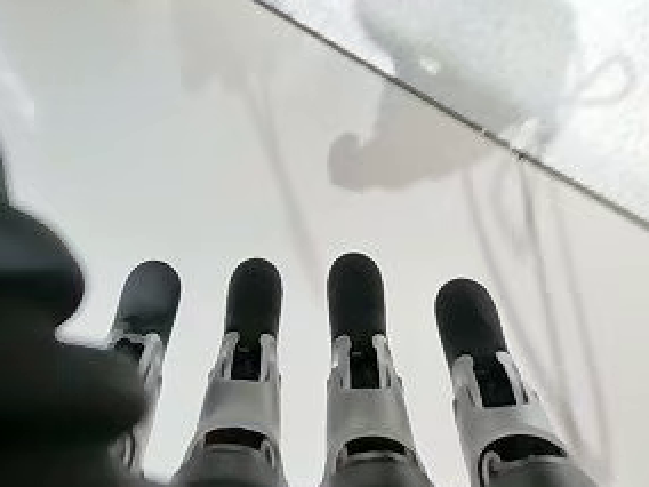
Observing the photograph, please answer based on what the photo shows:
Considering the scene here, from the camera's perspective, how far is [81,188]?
30.4 cm

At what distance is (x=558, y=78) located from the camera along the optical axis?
659 millimetres

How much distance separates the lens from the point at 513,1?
63.0 cm

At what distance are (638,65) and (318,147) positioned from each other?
353 mm

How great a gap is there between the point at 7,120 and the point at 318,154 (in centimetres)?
19.4

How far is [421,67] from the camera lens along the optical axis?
669 millimetres

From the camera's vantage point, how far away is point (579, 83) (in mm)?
658

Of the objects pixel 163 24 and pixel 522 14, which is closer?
pixel 163 24

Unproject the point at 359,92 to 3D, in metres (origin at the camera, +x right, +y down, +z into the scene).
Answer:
(0.028, -0.120, 0.558)

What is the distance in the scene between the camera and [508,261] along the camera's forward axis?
18.35 inches

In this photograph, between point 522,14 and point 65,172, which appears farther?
point 522,14

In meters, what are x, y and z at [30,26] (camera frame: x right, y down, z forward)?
(-0.164, -0.121, 0.381)

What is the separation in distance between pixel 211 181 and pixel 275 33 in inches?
9.86

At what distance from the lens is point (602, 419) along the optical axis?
15.27 inches

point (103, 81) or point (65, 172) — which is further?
point (103, 81)

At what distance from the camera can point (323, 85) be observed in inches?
20.82

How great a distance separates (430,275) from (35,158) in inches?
8.52

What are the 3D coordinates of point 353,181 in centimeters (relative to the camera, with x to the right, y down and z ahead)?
(1.8, -3.9, 44.2)

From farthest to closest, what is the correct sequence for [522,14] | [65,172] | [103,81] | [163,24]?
[522,14], [163,24], [103,81], [65,172]

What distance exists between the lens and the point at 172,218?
32.3 centimetres

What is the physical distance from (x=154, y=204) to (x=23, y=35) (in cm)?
13.6

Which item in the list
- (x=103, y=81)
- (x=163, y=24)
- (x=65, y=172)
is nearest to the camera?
(x=65, y=172)

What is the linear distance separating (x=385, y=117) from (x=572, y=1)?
0.220 meters
